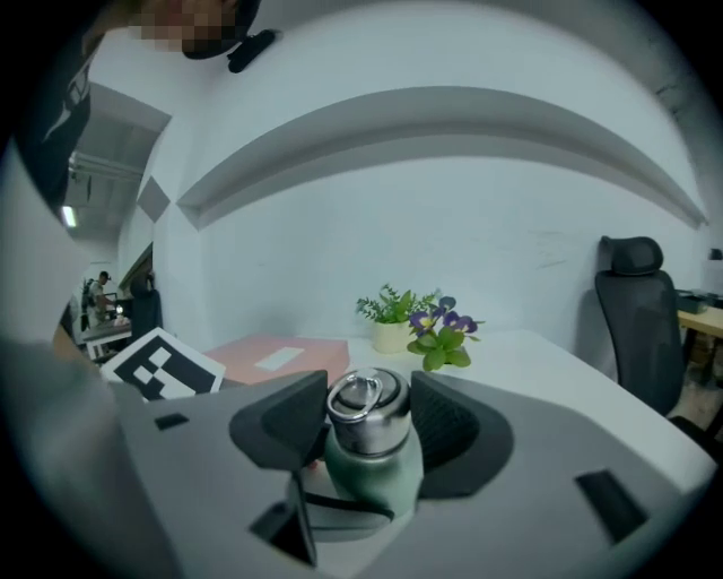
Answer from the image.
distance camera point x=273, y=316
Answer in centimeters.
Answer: 64 centimeters
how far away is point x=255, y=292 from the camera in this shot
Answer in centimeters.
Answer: 66 centimeters
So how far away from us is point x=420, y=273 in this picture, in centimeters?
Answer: 50 centimeters
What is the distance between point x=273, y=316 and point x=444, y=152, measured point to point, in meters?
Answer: 0.87 meters
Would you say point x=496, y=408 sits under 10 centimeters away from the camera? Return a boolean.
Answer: true
